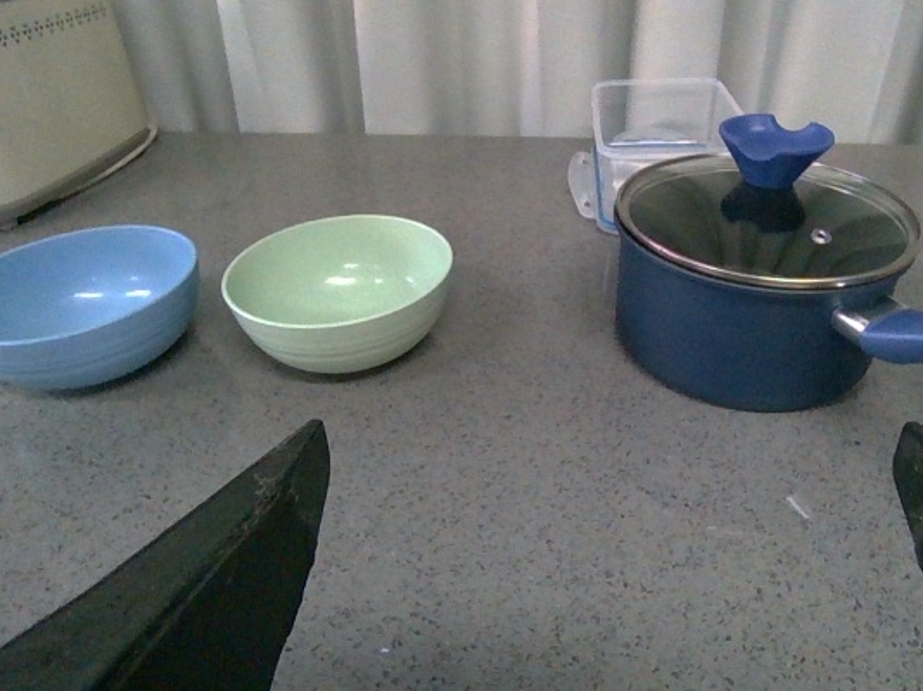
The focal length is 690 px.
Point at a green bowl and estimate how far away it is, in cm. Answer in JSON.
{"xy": [336, 294], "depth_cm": 46.6}
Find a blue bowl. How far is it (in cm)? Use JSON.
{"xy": [89, 303], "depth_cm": 45.0}
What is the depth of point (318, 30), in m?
0.739
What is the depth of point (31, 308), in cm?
43.0
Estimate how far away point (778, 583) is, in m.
0.287
